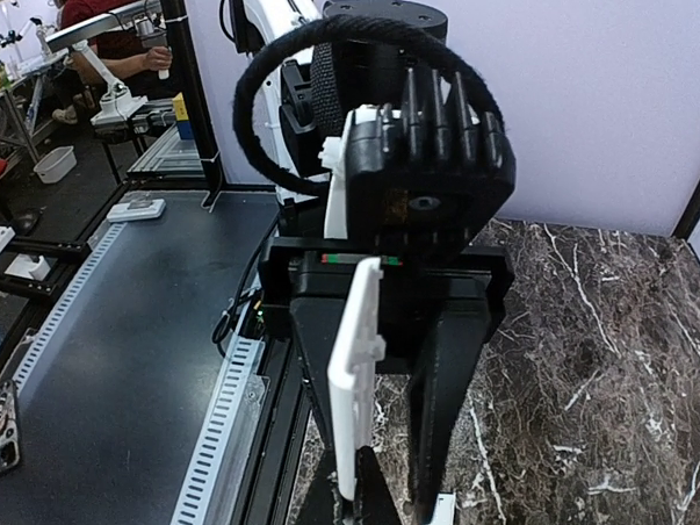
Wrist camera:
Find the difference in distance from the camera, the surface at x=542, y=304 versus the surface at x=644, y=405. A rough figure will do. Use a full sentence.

From the viewpoint, the surface at x=542, y=304 is farther than the surface at x=644, y=405 by approximately 0.13 m.

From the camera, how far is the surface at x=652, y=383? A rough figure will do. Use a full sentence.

From where the picture was taken, the surface at x=652, y=383 is about 0.43 m away.

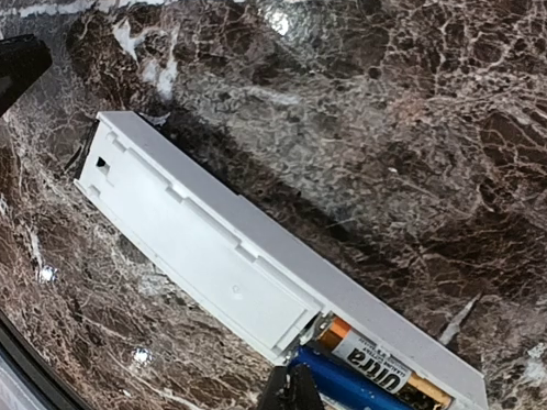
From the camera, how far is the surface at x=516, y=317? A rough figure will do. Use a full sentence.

From where the picture was taken, the surface at x=516, y=317 is about 0.10 m away.

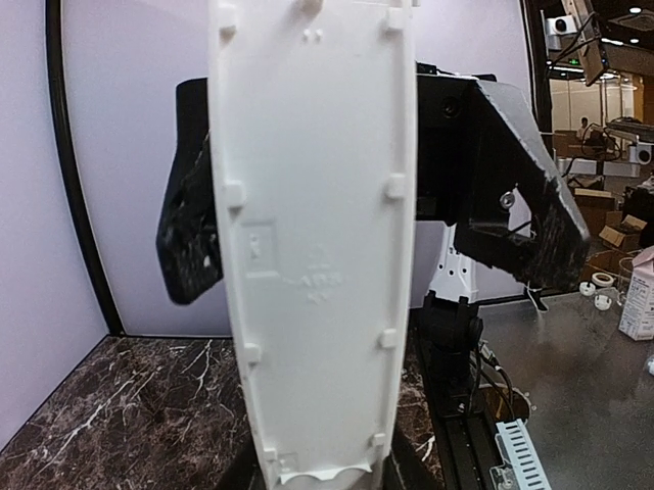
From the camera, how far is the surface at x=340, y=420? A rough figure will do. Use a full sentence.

From where the picture was taken, the surface at x=340, y=420 is about 0.06 m away.

